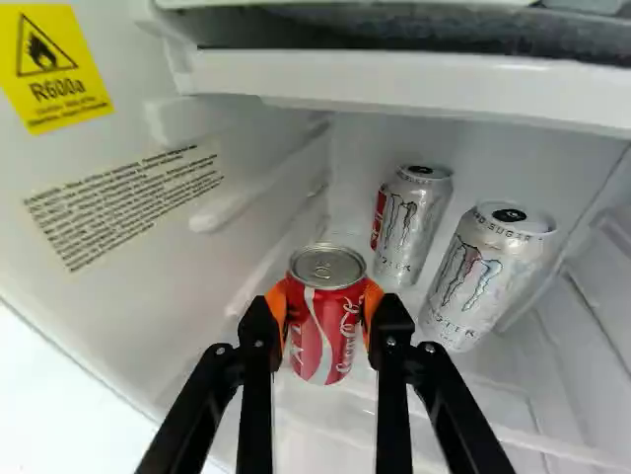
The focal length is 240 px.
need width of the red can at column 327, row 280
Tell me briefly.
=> Something like 0.049 meters.
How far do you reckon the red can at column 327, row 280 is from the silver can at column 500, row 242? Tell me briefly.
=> Close to 0.122 meters.
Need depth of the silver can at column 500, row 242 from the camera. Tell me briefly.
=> Close to 0.161 meters.
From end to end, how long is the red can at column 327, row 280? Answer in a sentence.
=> I'd guess 0.105 meters.
